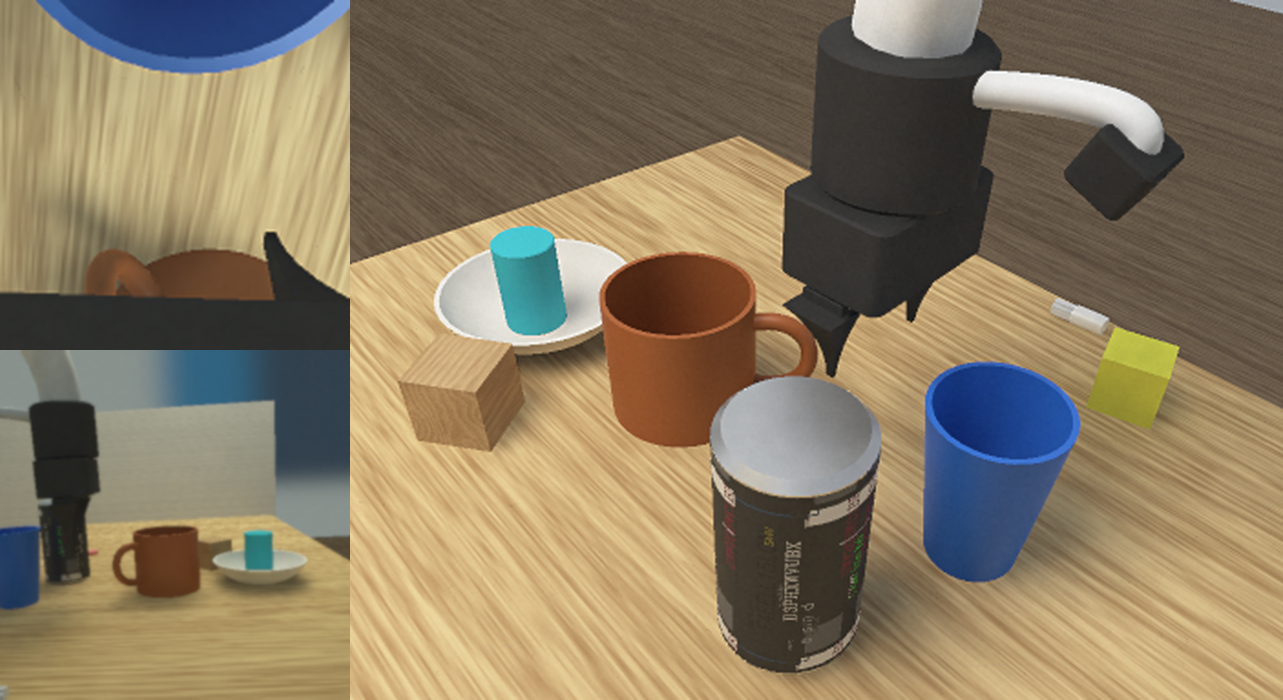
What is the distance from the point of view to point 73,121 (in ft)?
0.739

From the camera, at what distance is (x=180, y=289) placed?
0.790ft

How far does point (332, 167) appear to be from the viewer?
0.241 m

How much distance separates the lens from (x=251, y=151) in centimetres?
23.5

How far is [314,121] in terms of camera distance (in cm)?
23.0

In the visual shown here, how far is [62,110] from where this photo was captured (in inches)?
8.77

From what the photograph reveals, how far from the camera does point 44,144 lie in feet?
0.753
